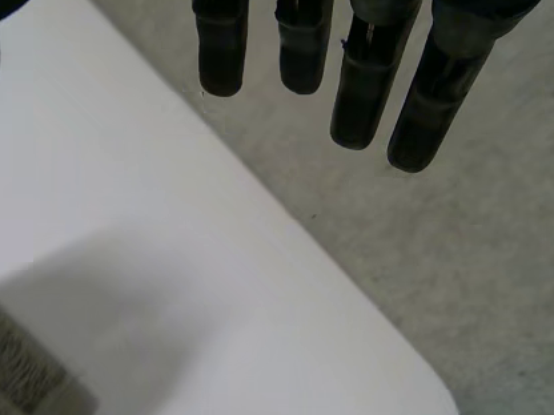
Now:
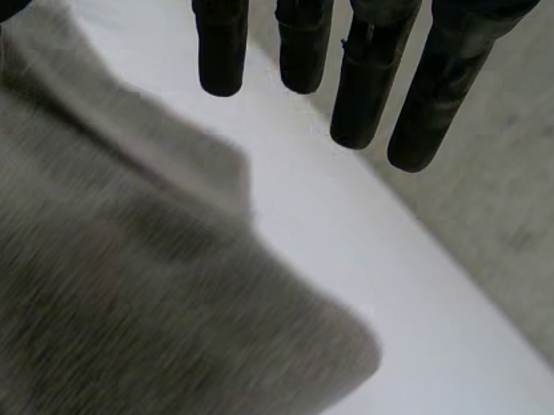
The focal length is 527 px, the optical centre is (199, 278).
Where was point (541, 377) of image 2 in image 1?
[250, 197]
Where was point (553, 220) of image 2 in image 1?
[254, 17]
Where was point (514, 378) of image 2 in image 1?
[207, 197]
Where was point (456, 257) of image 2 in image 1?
[166, 75]
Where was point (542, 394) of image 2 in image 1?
[244, 213]
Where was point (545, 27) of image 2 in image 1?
out of view
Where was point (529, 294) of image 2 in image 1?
[241, 110]
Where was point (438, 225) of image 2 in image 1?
[144, 37]
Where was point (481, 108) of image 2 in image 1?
out of view
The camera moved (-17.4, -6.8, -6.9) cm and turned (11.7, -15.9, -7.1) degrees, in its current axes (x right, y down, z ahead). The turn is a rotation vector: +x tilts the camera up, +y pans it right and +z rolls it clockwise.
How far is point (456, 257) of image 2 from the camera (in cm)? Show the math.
Same point in image 1: (166, 75)
Lens distortion: small
With the camera's turn undone = (166, 75) rotated by (-11.7, 15.9, 7.1) degrees = (330, 194)
Disparity in x = 330 − 456 = -126 px
Pixels from centre = 330 − 199 = 131 px
Depth = (focal length × move right − pixels from centre × move ahead) ÷ disparity = (527 × (-17.4) − 131 × (-6.9)) ÷ (-126) = (-9169.8 − (-903.9)) ÷ (-126) = -8265.9 ÷ (-126) = 65.6 cm
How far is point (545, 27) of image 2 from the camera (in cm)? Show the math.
Same point in image 1: out of view, so can't triangulate
Estimated depth ≈ 56.3 cm
